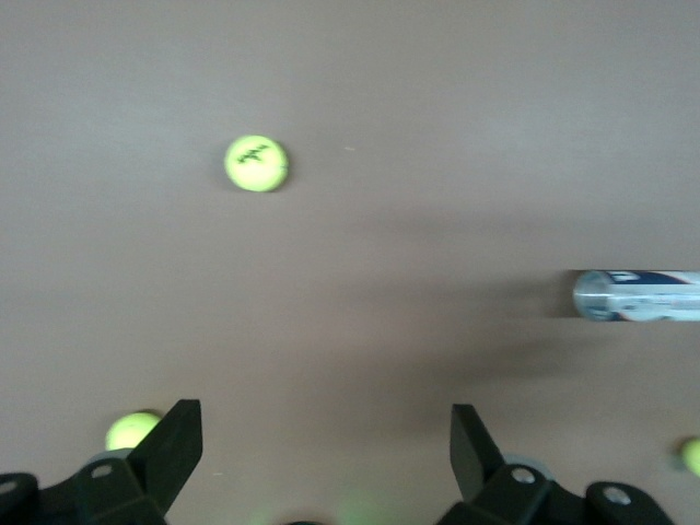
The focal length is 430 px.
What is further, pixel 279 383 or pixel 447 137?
pixel 279 383

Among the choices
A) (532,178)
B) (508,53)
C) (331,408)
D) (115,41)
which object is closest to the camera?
(115,41)

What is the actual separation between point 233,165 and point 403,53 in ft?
0.868

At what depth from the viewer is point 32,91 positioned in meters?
0.515

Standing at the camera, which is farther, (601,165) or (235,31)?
(601,165)

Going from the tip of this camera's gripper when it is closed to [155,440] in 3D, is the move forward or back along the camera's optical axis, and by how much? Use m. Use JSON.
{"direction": "back", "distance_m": 0.043}

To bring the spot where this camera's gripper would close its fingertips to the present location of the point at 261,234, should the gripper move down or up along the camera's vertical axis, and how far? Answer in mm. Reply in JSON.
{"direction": "up", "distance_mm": 107}

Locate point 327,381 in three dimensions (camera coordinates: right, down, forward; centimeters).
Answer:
(-3.9, 17.2, 63.9)

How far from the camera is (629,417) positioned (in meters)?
0.712

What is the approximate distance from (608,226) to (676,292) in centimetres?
12.6

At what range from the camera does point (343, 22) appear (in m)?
0.534

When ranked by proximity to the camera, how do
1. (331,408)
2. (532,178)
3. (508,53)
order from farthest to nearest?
(331,408) > (532,178) > (508,53)

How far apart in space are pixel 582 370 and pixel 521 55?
489mm

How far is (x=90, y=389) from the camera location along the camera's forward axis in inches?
23.77

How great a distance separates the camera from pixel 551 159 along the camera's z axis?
0.601 m

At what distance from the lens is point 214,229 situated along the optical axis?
1.880 ft

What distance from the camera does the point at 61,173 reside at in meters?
0.538

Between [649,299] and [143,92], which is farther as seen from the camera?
[649,299]

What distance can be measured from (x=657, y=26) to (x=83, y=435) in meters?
0.998

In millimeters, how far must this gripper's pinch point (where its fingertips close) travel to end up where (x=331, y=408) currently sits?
510

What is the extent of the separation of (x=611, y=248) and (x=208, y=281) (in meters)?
0.600

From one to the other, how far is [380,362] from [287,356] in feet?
0.457

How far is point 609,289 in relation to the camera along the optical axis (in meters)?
0.586

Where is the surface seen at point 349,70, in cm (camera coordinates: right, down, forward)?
(-0.5, -25.5, 54.7)

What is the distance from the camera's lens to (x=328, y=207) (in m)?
0.583

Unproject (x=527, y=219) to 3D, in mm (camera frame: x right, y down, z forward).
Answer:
(254, -70, 617)

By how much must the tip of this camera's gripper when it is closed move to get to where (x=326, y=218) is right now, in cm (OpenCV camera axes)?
(-2.7, -13.0, 42.2)
